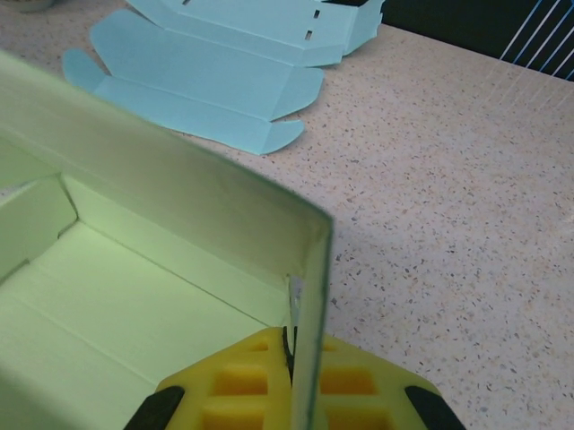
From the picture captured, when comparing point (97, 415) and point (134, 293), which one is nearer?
point (97, 415)

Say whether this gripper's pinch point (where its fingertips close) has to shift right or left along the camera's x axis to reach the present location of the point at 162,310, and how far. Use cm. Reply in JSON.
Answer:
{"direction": "left", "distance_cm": 7.0}

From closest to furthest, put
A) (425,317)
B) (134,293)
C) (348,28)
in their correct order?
(134,293) < (425,317) < (348,28)

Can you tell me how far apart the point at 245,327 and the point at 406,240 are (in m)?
0.13

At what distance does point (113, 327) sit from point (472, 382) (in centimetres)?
20.1

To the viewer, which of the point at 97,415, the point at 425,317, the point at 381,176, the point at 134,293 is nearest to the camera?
the point at 97,415

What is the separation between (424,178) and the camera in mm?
295

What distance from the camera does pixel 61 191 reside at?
7.55 inches

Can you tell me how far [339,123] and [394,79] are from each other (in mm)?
115

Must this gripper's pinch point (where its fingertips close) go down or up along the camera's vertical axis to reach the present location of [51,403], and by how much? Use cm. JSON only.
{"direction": "down", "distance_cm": 5.2}

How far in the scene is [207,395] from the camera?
0.06 metres

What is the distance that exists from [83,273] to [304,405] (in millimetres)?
184

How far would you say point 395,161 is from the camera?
0.986 ft

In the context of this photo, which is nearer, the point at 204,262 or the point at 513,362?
the point at 204,262

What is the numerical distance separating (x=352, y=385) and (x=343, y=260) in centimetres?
16.4

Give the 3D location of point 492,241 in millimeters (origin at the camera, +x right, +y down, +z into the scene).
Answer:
(156, 17, 265)

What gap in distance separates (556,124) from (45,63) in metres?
0.52

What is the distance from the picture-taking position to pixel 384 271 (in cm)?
23.2

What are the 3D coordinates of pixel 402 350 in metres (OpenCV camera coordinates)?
(0.066, 0.077, 0.203)

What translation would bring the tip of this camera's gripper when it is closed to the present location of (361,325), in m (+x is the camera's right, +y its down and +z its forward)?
(0.042, 0.029, 0.114)

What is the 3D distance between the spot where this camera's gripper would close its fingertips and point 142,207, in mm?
98

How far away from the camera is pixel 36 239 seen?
192mm

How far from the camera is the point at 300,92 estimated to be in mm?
318

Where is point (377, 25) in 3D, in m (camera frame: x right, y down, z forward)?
(0.093, -0.201, 0.363)

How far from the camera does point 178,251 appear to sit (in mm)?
181

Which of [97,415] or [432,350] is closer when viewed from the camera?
[97,415]

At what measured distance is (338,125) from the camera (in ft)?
1.04
